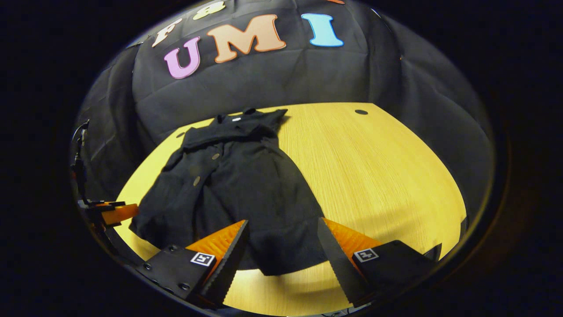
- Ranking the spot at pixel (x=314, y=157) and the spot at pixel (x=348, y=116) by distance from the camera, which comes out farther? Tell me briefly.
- I'd go with the spot at pixel (x=348, y=116).
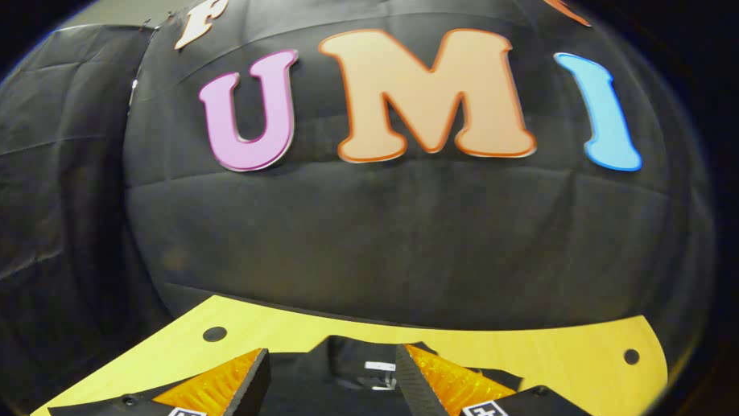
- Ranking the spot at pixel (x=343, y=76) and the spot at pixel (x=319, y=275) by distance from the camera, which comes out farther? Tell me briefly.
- I'd go with the spot at pixel (x=319, y=275).
